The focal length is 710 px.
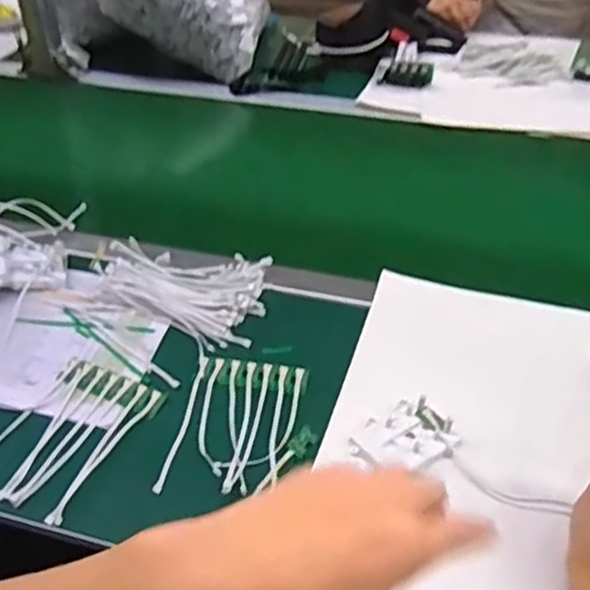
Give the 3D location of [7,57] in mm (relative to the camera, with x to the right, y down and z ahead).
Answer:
(-503, -405, 1267)

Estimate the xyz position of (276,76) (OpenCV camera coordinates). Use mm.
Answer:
(-35, -346, 1201)

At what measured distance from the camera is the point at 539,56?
122.7cm

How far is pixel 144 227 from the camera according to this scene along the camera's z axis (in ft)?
4.707

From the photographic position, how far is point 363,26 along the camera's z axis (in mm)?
1240

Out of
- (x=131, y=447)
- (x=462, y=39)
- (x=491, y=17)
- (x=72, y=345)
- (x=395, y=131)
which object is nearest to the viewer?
(x=131, y=447)

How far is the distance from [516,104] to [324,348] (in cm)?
60.6

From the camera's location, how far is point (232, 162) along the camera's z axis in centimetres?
135.9

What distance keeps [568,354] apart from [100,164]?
0.993 m

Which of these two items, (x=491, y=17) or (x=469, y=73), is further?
(x=491, y=17)

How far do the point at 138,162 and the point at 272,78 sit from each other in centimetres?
34.8

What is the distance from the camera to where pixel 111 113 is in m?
1.369

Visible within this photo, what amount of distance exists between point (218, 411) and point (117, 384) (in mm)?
103

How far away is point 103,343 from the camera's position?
0.715m

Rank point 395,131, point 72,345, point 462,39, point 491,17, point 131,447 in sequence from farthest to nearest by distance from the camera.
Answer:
point 491,17 → point 462,39 → point 395,131 → point 72,345 → point 131,447

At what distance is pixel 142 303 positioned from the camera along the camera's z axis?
2.475 ft

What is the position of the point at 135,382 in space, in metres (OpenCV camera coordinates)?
(-0.155, 0.085, 0.670)

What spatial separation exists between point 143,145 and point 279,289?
0.715m

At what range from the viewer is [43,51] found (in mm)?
1197

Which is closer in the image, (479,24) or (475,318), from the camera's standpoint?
(475,318)

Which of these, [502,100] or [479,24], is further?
[479,24]

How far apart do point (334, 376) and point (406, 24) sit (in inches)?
31.79

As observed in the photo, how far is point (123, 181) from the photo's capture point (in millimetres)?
1408
